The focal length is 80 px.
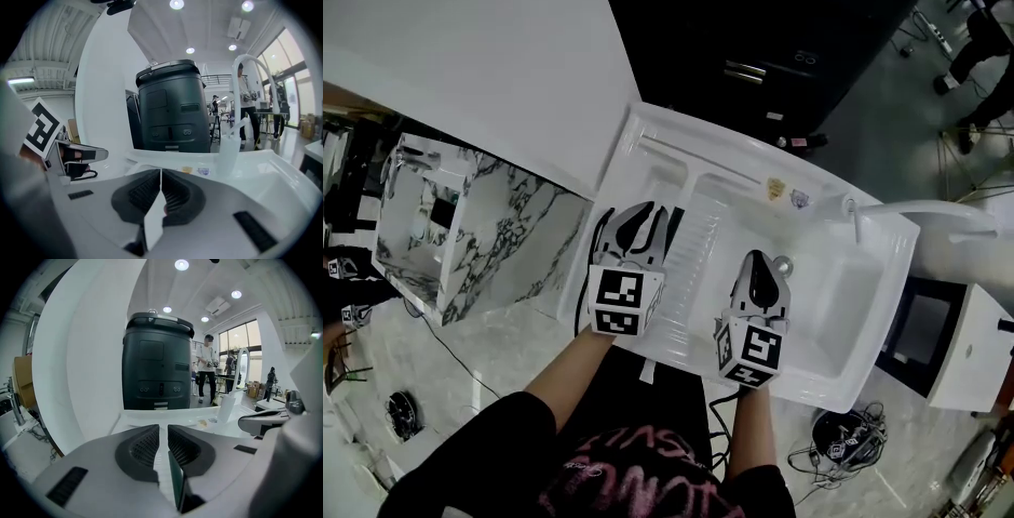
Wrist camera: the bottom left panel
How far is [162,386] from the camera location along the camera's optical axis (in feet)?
1.64

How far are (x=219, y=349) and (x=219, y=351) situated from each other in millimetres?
163

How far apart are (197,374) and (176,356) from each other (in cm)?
147.4

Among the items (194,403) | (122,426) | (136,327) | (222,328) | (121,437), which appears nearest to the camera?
(121,437)

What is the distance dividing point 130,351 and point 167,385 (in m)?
0.32

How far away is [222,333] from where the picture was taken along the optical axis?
4.02m

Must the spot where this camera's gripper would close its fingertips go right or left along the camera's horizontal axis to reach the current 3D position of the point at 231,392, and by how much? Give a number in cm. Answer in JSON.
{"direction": "right", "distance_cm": 28.0}

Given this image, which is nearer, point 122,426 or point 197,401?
point 122,426

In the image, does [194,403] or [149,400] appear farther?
[194,403]

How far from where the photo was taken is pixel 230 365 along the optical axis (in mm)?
1830

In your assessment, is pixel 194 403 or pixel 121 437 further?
pixel 194 403

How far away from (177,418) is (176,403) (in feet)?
0.86

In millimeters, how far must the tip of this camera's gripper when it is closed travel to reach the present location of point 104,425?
171

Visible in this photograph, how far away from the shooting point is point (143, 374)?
463 millimetres

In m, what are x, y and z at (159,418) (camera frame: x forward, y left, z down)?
(0.286, 0.009, 0.120)

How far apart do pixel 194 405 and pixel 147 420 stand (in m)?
1.53

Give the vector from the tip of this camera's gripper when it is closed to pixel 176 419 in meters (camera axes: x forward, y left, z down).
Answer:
(0.177, -0.051, 0.075)

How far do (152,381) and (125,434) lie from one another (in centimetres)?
41.8

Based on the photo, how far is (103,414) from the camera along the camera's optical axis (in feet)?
0.53

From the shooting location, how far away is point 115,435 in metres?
0.07

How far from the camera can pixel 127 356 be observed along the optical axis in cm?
43.8

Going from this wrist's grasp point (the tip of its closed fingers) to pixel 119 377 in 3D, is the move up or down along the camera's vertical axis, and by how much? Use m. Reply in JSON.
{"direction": "up", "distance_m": 0.092}

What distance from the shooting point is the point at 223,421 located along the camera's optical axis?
0.27 m

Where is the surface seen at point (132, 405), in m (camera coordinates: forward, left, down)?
(0.492, 0.201, 0.126)

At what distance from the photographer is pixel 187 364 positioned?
0.53m

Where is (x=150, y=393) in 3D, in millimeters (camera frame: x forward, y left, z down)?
(493, 74, 38)

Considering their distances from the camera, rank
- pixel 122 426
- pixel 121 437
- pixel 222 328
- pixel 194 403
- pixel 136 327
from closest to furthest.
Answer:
1. pixel 121 437
2. pixel 122 426
3. pixel 136 327
4. pixel 194 403
5. pixel 222 328
